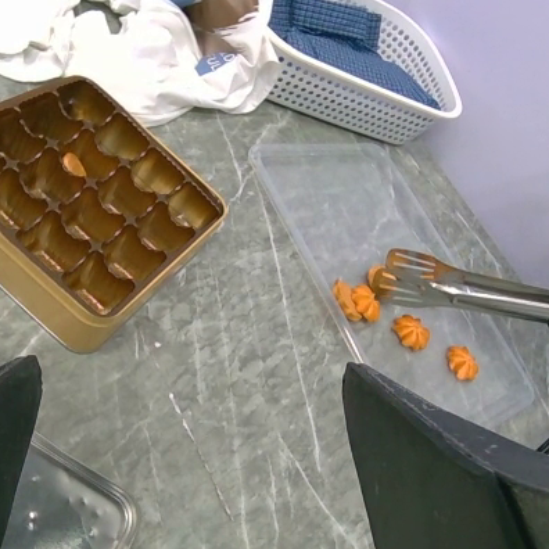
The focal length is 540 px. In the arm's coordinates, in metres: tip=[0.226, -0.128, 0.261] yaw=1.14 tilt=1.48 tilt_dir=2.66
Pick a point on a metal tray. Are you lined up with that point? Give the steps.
Metal tray: at (70, 534)
Where the gripper would land if it went straight down: (25, 535)
Gap right in the image ≈ 0.027 m
Gap up in the image ≈ 0.003 m
Image right, in the arm's axes = (cos(yaw), sin(yaw)) = (cos(1.14), sin(1.14)) = (0.418, 0.909)
Image up, in the arm's axes = (-sin(yaw), cos(yaw)) = (-0.909, 0.418)
Move = gap right * image right + gap up * image up = 0.027 * (0.418, 0.909) + 0.003 * (-0.909, 0.418) = (0.009, 0.026) m
Goal = tip + move = (0.226, -0.128) + (0.009, 0.026) = (0.235, -0.102) m
Distance to move = sqrt(0.009^2 + 0.026^2) = 0.028 m
Lined up (within 0.02 m)? 0.028 >= 0.02, so no
